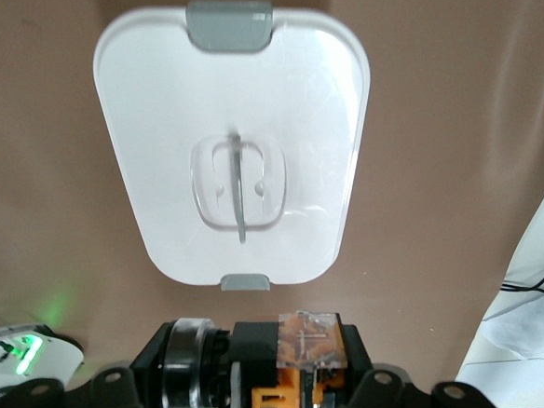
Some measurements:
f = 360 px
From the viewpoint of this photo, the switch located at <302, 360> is 11.9 cm away.
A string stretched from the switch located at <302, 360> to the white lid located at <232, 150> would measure 25.7 cm.
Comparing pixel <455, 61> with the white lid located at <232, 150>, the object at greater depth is pixel <455, 61>.
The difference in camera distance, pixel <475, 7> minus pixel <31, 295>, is -32.0 cm.
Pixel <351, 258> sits 67.6 cm from the camera.
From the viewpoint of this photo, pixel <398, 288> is 73.8 cm away.
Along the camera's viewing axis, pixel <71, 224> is 61.1 cm out.
